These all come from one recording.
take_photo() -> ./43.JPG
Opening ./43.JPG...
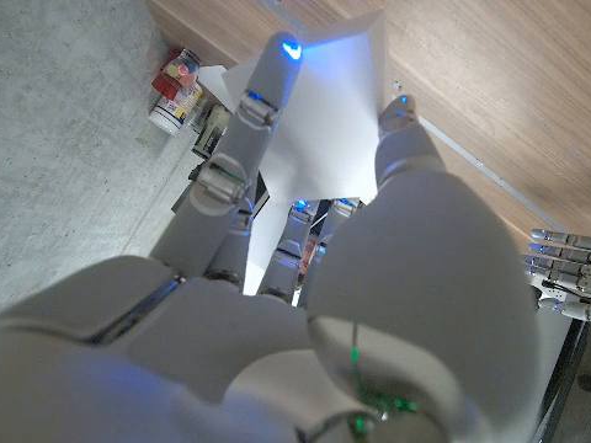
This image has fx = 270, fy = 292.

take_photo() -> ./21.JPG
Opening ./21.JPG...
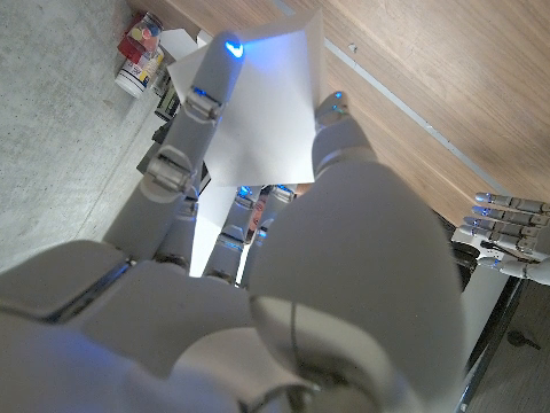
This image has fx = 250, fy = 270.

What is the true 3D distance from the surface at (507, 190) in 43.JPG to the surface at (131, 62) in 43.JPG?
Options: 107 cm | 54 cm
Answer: 107 cm
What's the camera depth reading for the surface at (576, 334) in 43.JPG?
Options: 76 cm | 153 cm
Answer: 153 cm
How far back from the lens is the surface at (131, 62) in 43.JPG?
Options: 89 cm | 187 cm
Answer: 89 cm
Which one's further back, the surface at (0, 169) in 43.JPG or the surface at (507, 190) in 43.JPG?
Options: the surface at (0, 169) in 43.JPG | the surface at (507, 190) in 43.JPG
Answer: the surface at (0, 169) in 43.JPG
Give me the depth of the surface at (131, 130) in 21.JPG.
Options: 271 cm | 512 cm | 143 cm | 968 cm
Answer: 143 cm
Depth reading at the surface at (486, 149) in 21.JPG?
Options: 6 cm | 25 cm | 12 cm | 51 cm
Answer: 51 cm
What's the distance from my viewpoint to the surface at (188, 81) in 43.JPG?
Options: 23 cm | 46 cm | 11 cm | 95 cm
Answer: 95 cm
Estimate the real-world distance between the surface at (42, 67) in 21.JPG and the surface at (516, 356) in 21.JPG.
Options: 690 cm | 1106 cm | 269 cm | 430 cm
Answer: 269 cm
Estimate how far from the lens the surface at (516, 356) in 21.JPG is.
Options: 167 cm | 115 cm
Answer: 167 cm
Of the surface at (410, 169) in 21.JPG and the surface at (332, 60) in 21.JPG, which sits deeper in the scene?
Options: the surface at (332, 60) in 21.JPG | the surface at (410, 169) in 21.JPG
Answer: the surface at (410, 169) in 21.JPG
